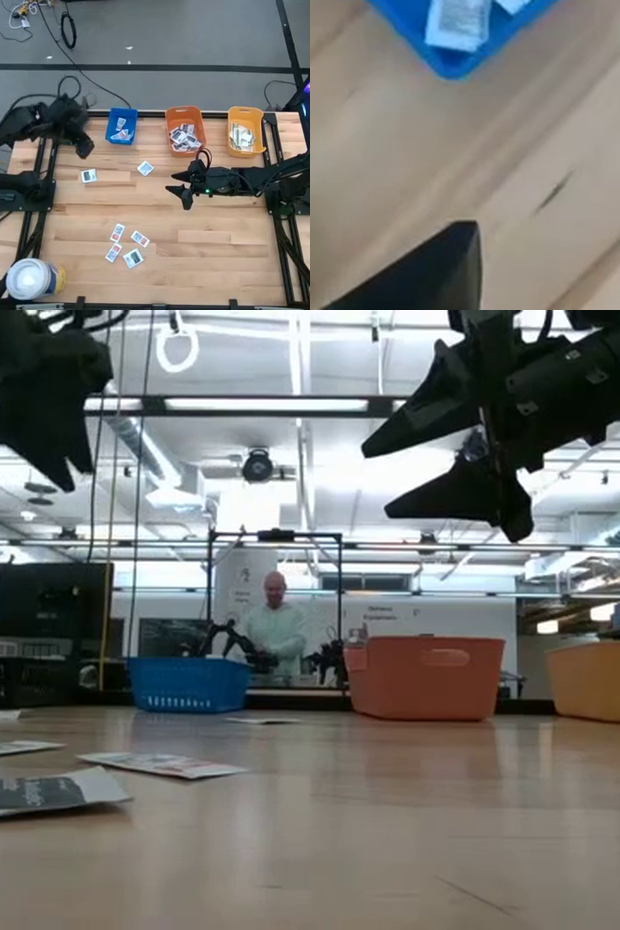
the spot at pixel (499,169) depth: 0.330m.
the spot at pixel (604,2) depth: 0.340m.
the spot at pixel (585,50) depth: 0.336m.
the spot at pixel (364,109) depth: 0.340m.
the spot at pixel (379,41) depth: 0.346m.
